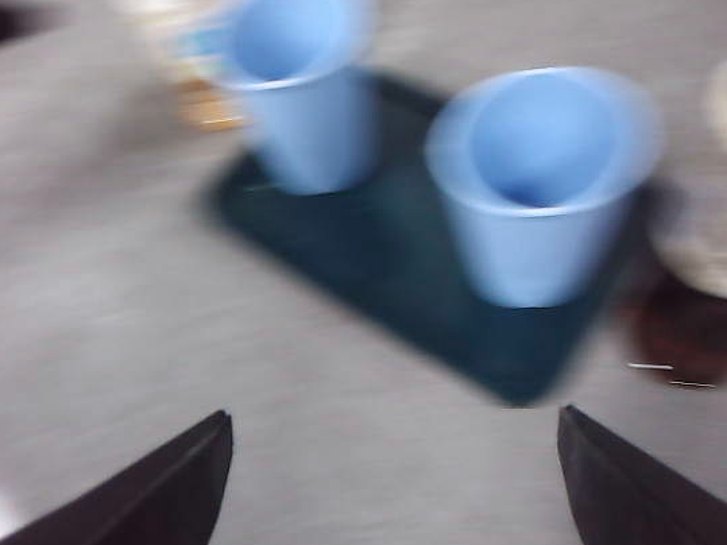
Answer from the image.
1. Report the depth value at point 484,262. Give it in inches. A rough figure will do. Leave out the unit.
12
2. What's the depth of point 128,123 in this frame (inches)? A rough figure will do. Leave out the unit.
19
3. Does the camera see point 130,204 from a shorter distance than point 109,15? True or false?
true
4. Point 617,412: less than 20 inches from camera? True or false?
true
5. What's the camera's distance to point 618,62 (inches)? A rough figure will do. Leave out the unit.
17
